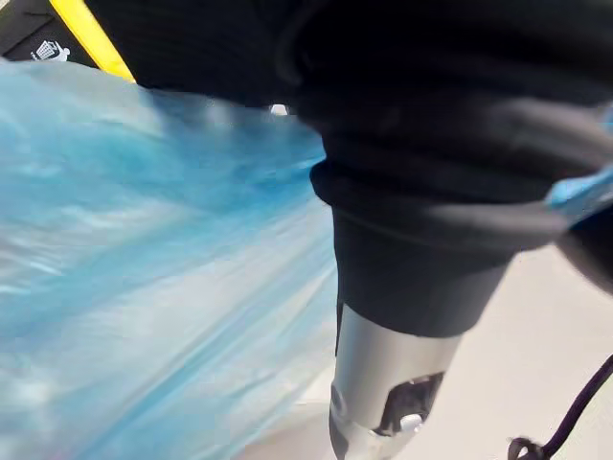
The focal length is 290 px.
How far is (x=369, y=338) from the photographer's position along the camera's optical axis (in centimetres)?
7.2

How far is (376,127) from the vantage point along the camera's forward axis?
0.052 meters

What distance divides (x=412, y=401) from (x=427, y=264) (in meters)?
0.038

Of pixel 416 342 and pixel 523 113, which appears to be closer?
pixel 523 113

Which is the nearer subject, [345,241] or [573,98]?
[573,98]

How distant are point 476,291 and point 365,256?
2.5cm

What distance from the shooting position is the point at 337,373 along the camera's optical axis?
0.084 metres

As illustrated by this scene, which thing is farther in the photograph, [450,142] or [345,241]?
[345,241]

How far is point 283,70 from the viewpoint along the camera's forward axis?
0.059 m

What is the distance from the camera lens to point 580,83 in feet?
0.140

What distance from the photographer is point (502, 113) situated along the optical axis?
0.145 feet

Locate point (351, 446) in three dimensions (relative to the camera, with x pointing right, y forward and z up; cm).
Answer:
(1.1, 8.1, -5.7)

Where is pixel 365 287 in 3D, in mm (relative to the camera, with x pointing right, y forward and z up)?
(12, 69, -11)

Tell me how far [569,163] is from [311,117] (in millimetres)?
47

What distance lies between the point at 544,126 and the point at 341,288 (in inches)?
2.09

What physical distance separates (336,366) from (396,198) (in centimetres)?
5.3

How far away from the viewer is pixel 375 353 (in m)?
0.072

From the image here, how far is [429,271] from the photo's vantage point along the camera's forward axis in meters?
0.061

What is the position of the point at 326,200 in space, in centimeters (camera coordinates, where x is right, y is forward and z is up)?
(0.3, 6.7, 0.9)

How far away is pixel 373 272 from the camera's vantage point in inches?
2.62
